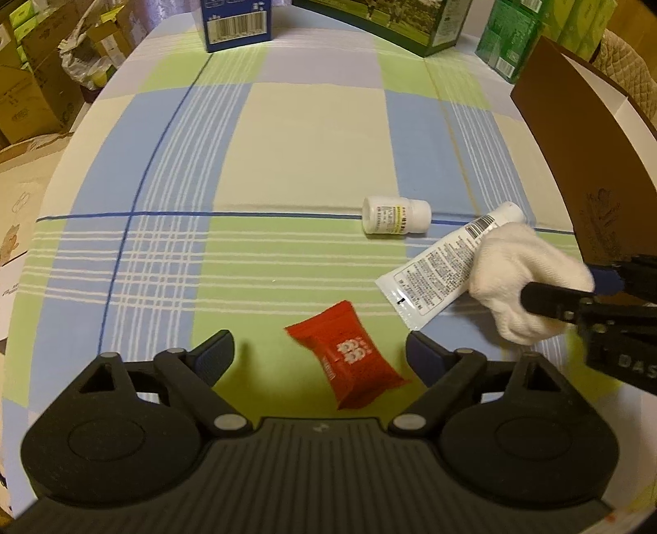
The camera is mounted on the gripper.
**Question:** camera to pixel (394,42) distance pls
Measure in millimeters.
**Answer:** ~363 millimeters.

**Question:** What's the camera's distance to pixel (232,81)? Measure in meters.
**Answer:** ~0.293 meters.

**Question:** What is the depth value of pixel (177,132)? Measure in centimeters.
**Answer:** ~25.5 centimeters.

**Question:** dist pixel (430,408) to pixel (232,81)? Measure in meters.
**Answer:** ~0.353 meters.

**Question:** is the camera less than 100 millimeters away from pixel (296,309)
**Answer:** No.

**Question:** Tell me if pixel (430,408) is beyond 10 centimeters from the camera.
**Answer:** No.

